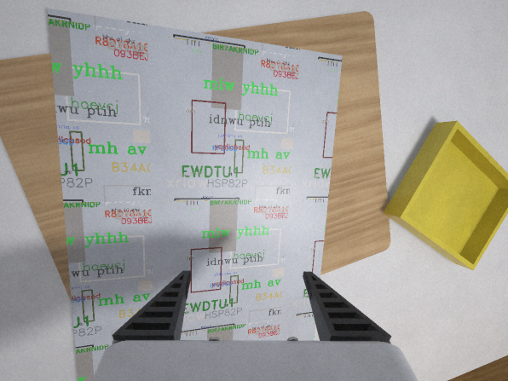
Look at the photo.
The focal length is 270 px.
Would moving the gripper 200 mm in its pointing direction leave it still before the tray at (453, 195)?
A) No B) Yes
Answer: A)
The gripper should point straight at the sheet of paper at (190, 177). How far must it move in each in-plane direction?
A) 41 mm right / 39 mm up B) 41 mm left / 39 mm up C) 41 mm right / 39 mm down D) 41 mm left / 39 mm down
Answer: B)
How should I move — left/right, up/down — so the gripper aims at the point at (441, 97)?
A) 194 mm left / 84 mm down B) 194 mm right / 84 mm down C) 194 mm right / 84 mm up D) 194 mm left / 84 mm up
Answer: C)
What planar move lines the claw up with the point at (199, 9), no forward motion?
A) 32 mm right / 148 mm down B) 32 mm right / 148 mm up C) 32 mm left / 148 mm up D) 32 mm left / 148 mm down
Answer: C)
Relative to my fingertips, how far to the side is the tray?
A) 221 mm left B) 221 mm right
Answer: B)
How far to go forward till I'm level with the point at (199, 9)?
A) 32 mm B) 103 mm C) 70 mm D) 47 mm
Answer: B)
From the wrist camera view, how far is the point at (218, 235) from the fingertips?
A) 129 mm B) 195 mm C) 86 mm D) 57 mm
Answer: D)
